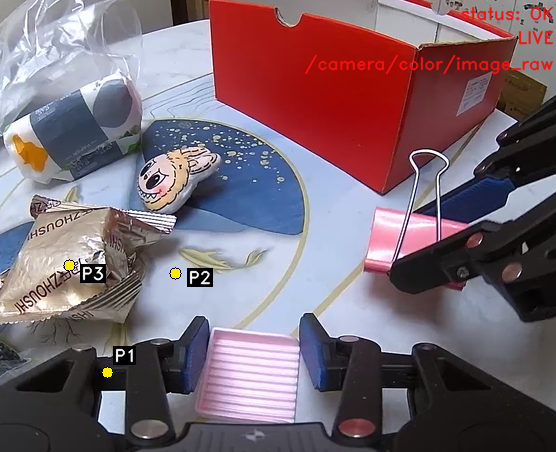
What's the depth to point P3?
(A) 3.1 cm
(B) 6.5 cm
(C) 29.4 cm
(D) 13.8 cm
D
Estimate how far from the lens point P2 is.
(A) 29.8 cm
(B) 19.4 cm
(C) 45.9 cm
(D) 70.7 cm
B
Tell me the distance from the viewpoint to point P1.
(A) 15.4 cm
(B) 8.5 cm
B
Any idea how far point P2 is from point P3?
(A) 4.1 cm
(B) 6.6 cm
B
